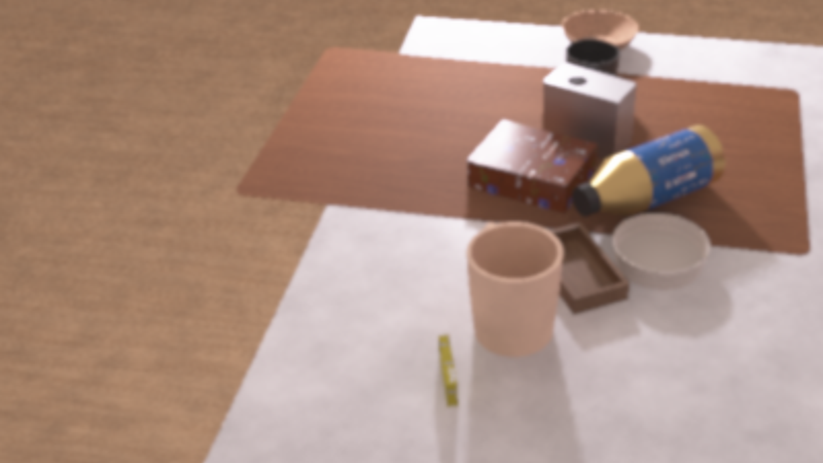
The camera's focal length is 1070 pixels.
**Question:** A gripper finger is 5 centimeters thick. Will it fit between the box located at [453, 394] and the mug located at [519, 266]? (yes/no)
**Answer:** no

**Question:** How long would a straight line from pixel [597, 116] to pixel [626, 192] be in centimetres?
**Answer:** about 12 centimeters

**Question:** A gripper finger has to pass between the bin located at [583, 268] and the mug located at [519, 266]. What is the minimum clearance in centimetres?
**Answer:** about 2 centimeters

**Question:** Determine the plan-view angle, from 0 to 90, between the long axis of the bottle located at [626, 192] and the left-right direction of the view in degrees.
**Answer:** about 29 deg

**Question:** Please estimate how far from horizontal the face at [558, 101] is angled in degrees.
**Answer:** about 90 deg

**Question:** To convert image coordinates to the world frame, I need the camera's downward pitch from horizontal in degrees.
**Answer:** about 37 deg

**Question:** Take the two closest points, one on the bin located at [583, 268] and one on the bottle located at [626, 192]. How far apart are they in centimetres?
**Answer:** about 1 centimeter

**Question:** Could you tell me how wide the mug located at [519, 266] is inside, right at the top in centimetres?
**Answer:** about 7 centimeters

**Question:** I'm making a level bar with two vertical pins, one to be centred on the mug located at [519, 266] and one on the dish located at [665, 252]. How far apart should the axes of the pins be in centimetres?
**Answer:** about 16 centimeters

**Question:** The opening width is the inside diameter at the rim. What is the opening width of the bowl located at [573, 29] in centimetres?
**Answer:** about 9 centimeters

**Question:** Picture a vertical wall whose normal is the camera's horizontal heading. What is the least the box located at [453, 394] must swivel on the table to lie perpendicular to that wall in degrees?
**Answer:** about 3 deg

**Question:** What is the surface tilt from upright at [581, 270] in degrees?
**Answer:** about 90 deg

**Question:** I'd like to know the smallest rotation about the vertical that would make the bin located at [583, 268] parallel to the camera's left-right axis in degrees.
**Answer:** about 71 deg

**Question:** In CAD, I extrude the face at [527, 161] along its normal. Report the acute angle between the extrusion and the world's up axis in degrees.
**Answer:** about 0 deg

